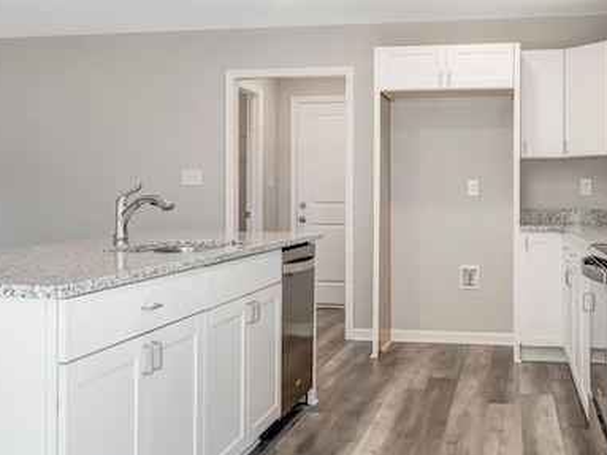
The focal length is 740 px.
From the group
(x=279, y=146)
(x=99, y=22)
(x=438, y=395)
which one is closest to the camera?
(x=438, y=395)

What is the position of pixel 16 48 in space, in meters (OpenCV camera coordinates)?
(-2.26, -1.42, 6.02)

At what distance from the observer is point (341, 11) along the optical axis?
4890 millimetres

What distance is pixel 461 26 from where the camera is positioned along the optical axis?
4.99 m

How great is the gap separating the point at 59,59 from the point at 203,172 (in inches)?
58.4

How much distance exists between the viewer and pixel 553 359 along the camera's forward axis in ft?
15.3

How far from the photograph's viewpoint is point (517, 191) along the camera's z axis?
450 cm

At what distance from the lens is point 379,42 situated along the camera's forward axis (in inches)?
203

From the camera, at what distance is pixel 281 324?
333 cm

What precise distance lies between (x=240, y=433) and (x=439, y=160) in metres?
2.88

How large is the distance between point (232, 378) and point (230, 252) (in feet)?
1.51

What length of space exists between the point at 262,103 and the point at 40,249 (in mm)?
4013

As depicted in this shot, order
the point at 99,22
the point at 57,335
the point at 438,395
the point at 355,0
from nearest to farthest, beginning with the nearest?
the point at 57,335 < the point at 438,395 < the point at 355,0 < the point at 99,22

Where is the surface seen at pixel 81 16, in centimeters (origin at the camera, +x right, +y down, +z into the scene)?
(-154, -148, 526)

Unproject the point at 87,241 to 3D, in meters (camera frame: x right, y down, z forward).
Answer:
(-0.88, 0.06, 3.15)

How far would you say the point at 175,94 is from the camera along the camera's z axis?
5677mm

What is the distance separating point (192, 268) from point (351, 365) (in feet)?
7.82

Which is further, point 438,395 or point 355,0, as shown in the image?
point 355,0

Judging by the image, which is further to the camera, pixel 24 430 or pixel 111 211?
pixel 111 211

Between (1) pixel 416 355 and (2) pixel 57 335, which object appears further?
(1) pixel 416 355

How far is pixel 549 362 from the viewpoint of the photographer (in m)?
4.63

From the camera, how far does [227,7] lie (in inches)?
192

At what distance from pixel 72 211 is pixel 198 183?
3.61 feet
